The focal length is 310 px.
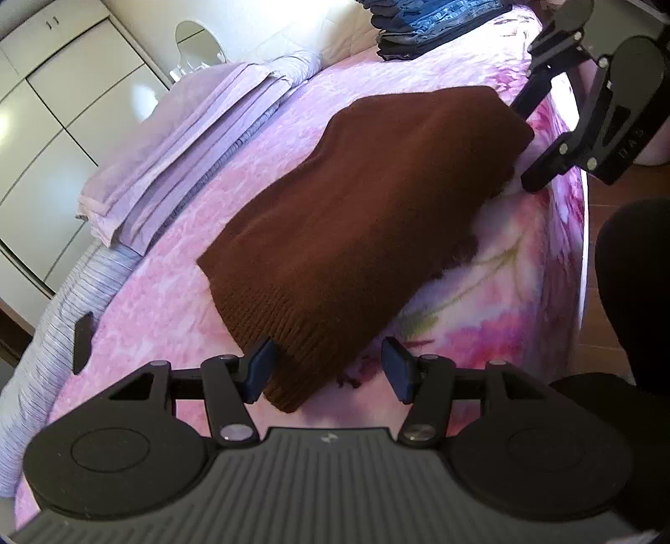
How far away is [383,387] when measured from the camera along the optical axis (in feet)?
0.508

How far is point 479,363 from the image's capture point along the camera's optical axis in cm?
13.6

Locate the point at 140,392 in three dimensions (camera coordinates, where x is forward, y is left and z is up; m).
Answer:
(0.078, 0.059, -0.037)

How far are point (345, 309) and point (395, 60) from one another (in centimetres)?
76.3

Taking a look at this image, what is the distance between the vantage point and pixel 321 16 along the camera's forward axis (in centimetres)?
98.4

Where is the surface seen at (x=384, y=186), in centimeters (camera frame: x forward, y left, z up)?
(19.4, -3.4, 5.7)

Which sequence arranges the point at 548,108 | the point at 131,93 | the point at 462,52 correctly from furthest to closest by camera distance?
1. the point at 131,93
2. the point at 462,52
3. the point at 548,108

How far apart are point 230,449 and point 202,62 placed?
2.355 m

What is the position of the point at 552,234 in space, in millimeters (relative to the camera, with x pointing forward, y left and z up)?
(178, -156, 28)

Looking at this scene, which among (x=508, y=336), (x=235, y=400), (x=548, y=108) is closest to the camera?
(x=235, y=400)

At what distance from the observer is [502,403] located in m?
0.066

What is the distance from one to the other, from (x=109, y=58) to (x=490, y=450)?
2712mm

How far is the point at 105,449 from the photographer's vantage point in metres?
0.045

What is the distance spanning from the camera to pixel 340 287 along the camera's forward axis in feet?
0.541

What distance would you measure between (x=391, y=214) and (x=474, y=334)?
8.2 centimetres

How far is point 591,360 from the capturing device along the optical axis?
18.38 inches

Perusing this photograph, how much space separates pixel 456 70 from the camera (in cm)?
40.3

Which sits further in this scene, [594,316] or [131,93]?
[131,93]

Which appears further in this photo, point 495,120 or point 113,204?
point 113,204

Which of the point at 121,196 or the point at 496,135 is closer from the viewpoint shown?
the point at 496,135

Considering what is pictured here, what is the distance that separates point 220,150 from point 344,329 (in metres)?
0.859

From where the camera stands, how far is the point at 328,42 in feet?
3.456

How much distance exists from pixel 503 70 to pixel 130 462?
0.497m
